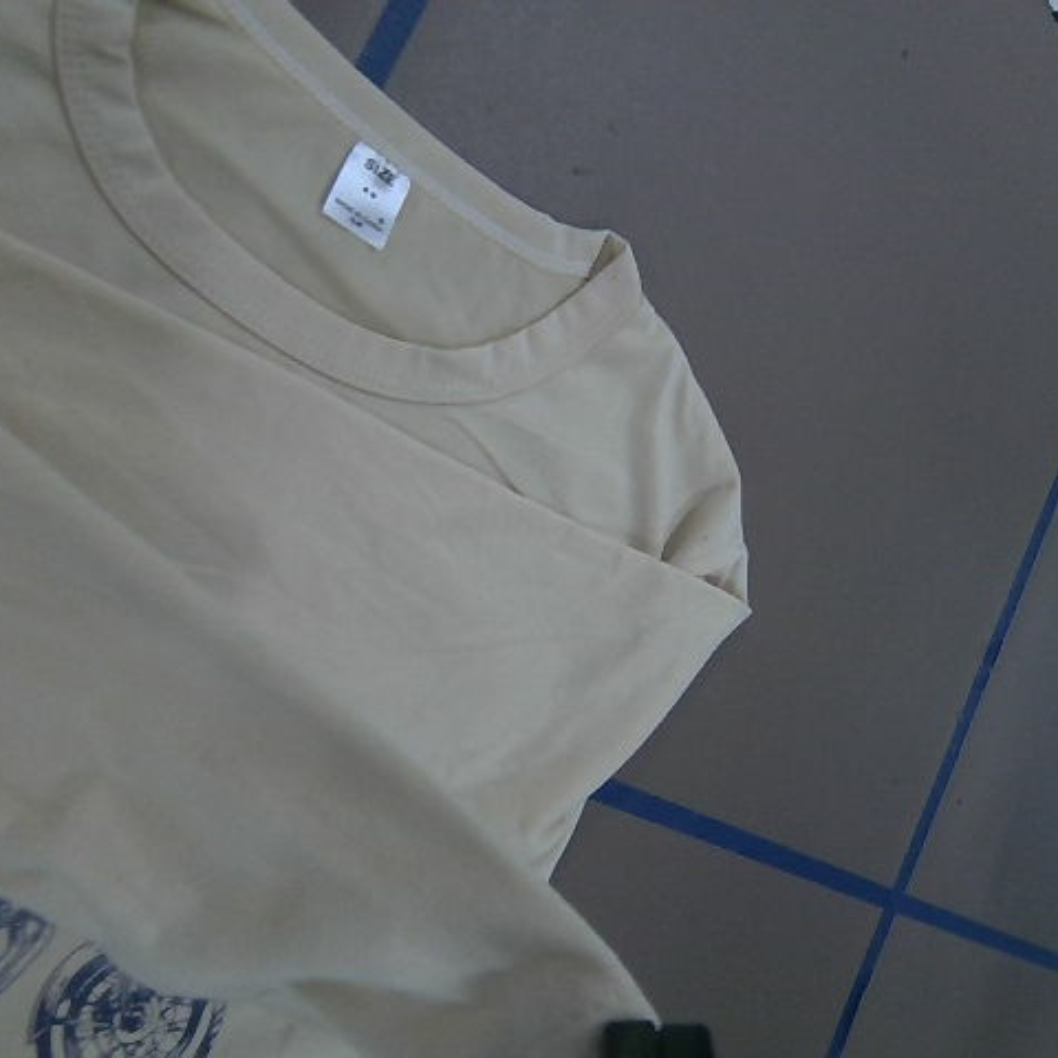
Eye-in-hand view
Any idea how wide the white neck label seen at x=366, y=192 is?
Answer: 2.1 cm
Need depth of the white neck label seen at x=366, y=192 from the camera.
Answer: 30.3 cm
